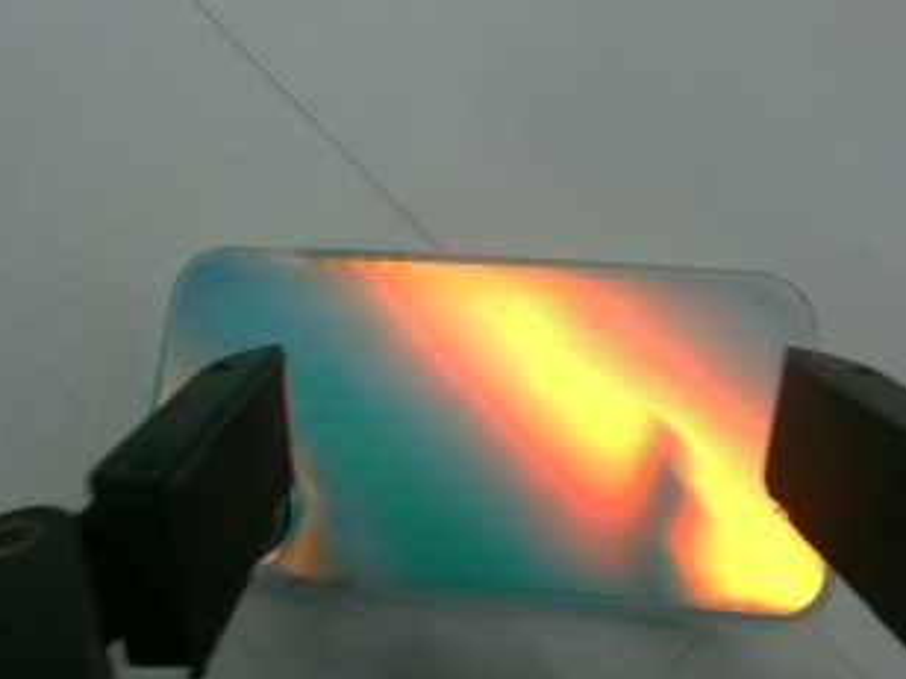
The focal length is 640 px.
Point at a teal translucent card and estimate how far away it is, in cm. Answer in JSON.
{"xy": [533, 398], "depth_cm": 14.3}
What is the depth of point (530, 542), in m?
0.14
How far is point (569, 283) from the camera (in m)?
0.15
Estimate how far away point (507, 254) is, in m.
0.16
